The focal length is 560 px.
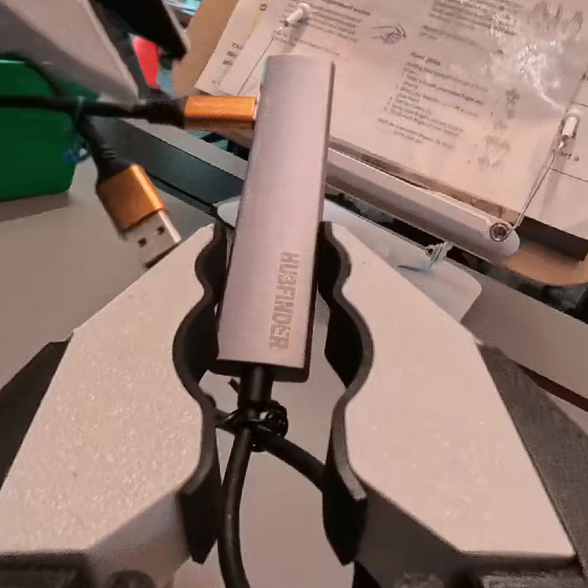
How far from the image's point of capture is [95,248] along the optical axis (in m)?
0.379

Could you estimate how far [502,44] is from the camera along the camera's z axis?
371mm

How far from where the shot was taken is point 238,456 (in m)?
0.108

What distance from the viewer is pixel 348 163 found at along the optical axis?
36.2 centimetres

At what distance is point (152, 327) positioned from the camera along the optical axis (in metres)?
0.096

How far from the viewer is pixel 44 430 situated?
7.6 cm

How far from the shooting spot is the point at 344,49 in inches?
15.26

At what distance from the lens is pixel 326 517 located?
84 millimetres
